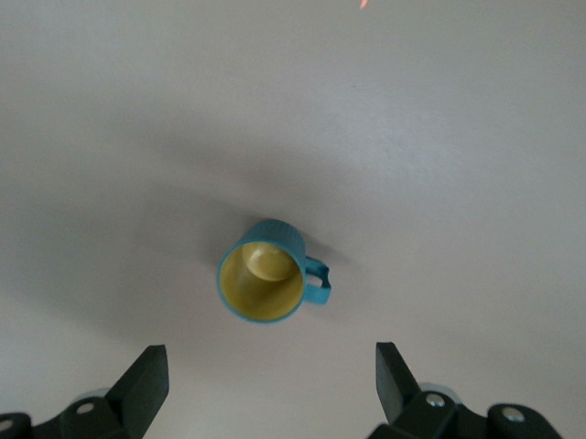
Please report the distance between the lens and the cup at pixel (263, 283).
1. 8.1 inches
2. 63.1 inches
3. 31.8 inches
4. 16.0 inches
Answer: 4
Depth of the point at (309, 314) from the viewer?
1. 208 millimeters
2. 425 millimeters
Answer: 2
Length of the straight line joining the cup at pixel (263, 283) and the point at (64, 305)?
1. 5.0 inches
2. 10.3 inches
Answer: 2
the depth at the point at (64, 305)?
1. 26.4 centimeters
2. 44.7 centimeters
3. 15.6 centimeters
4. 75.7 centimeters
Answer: 2
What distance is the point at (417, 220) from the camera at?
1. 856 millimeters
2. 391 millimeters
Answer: 2
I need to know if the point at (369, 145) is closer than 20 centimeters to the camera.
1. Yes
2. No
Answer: 2
